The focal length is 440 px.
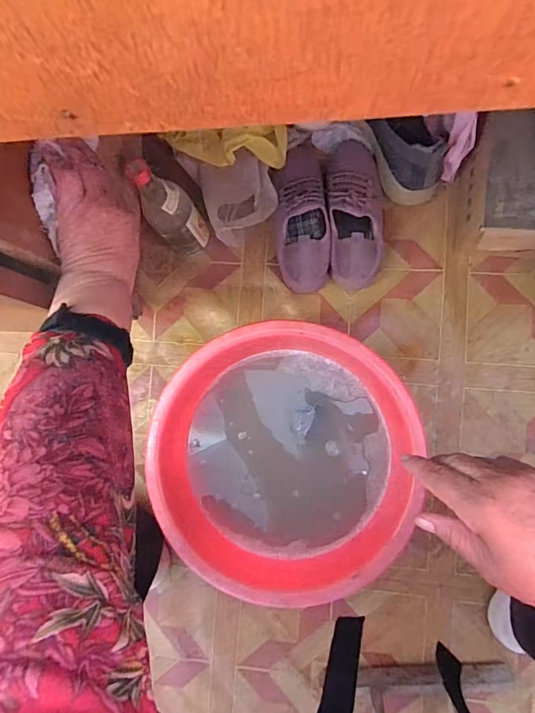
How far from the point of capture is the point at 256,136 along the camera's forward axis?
2.050ft

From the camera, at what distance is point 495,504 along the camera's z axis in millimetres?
277

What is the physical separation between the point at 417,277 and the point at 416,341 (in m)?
0.103

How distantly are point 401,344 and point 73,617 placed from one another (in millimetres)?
612

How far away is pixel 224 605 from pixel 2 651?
23.38 inches

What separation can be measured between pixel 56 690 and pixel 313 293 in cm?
62.7

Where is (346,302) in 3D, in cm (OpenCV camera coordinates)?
(13.3, -9.0, 74.2)

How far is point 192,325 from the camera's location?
76.1cm

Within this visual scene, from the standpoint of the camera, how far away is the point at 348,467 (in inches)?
26.67

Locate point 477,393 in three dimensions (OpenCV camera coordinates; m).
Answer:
(0.333, 0.058, 0.704)

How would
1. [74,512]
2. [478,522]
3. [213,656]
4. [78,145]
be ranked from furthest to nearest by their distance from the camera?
[213,656]
[78,145]
[478,522]
[74,512]

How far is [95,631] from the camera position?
213 mm

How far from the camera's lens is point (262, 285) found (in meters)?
0.748

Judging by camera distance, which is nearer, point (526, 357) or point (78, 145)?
point (78, 145)

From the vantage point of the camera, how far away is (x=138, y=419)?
76.5cm

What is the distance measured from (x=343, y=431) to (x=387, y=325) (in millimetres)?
189

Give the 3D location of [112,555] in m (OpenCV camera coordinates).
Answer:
(-0.089, 0.115, 0.255)

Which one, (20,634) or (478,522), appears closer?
(20,634)

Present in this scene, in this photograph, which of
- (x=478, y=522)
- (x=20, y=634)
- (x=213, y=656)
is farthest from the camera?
(x=213, y=656)

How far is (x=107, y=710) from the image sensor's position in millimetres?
187

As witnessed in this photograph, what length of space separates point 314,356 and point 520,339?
327 millimetres

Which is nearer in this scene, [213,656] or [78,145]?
[78,145]

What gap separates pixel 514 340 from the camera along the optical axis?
0.700 metres
